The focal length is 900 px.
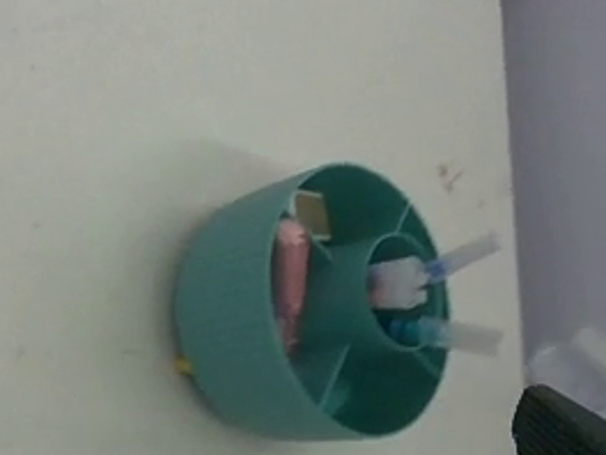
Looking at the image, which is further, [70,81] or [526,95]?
[526,95]

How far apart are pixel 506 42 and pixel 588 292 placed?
267 mm

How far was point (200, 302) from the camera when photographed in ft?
1.531

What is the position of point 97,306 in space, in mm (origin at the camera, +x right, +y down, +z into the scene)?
(-108, 42, 468)

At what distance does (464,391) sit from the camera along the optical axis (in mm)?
688

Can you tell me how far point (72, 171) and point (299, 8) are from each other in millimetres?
236

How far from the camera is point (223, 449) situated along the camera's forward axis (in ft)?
1.665

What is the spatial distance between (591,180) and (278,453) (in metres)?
0.414

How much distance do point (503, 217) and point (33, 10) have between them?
0.447 meters

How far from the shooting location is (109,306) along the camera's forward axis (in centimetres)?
47.3

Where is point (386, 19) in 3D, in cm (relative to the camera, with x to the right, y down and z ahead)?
(6.5, -16.0, 71.2)

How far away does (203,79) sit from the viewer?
0.558 meters

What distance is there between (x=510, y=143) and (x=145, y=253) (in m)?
0.468

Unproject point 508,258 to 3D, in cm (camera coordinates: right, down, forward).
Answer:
(17.6, 2.8, 77.3)

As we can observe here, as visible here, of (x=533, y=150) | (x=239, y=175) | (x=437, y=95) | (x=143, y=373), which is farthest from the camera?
(x=533, y=150)

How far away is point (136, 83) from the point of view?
0.519m

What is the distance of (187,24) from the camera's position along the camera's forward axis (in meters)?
0.558

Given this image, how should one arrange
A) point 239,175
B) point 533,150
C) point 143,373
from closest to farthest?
point 143,373 < point 239,175 < point 533,150

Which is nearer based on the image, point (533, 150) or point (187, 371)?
point (187, 371)

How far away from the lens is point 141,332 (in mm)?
484

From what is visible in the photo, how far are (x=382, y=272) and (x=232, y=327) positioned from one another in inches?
3.14

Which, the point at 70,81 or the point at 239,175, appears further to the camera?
the point at 239,175

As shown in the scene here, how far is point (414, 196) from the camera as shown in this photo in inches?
27.19
